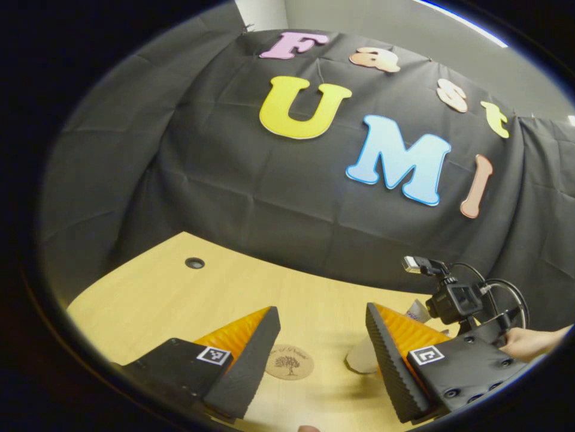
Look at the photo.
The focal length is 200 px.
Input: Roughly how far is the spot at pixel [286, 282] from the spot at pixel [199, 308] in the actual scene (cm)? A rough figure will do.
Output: Straight line: 31 cm.
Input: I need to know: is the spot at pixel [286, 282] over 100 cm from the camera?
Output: Nope
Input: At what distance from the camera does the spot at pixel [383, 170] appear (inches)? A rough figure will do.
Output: It's about 28 in away.
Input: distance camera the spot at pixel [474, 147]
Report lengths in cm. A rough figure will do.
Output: I'd say 60 cm.
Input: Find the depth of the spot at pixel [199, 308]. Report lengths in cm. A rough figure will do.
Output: Around 37 cm.
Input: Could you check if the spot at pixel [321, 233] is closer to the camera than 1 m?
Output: Yep
